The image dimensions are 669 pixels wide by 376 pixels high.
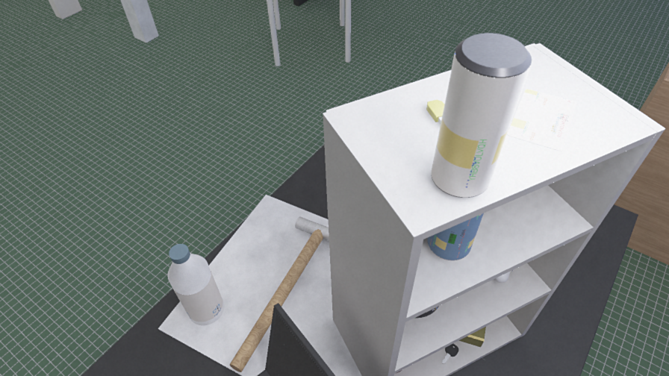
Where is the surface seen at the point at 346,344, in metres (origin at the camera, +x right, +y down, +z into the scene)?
(0.022, 0.276, 0.814)

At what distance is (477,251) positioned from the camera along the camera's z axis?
561 millimetres

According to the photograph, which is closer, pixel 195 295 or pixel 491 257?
pixel 491 257

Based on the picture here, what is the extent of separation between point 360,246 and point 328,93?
6.108 feet

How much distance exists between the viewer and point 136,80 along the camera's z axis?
2.42 meters

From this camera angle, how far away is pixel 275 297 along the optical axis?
0.86 m

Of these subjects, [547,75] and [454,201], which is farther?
[547,75]

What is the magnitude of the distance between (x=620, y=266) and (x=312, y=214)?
123.3 cm

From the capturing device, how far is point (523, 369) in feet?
2.60

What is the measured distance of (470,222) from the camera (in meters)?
0.49

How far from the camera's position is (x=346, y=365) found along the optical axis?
0.80 m

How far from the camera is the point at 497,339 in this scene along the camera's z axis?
81.6cm

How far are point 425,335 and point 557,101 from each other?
36.1 centimetres

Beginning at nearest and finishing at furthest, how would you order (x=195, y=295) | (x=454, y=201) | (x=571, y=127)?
(x=454, y=201), (x=571, y=127), (x=195, y=295)

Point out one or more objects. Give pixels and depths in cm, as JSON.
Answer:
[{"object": "hammer", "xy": [281, 291], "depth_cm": 87.0}, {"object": "bottle", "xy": [195, 286], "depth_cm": 75.6}, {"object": "can", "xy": [478, 112], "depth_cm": 33.5}, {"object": "key", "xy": [450, 352], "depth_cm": 79.8}]

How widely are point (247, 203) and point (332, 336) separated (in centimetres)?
108.9

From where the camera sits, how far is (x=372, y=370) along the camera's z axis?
70.0 centimetres

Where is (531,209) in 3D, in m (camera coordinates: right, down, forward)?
(0.257, 0.028, 0.603)
